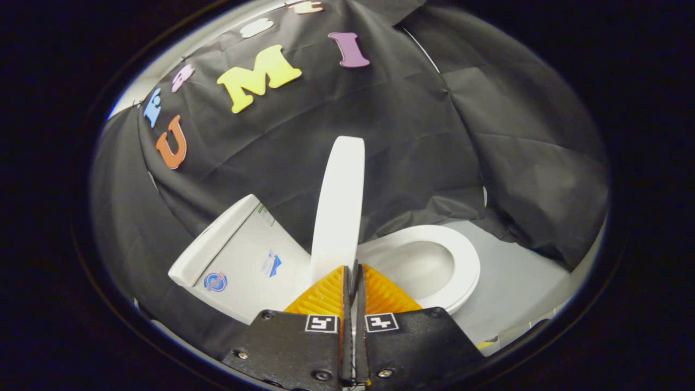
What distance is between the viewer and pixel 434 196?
41.10 inches

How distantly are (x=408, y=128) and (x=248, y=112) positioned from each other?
0.835 metres

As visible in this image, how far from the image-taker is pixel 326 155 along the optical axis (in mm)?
861

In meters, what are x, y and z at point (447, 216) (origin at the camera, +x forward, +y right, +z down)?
(1.055, 0.644, 0.144)

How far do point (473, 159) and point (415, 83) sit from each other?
0.567 meters

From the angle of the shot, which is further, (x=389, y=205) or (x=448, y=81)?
(x=389, y=205)

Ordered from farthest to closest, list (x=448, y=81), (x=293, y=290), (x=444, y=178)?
(x=444, y=178) → (x=448, y=81) → (x=293, y=290)

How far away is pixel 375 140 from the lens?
0.861 m

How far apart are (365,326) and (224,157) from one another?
1.028 meters

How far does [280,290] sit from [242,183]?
747 mm

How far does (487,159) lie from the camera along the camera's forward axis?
63.1 cm

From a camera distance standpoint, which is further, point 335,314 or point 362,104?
point 362,104

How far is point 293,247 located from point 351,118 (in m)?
0.706

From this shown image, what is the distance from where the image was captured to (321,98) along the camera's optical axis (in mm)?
698

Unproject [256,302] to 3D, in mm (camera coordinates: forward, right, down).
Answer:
(256, -200, 251)

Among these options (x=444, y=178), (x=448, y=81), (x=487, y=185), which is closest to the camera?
(x=448, y=81)

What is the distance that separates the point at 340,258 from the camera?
135 mm

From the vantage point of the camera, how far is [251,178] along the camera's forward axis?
836 millimetres

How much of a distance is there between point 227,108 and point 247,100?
0.132 meters

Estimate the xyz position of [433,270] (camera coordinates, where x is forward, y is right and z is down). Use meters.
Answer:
(0.442, 0.243, 0.249)

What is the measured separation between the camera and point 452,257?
37.9cm

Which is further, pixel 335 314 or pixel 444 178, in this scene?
pixel 444 178

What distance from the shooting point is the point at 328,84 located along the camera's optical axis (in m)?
0.662
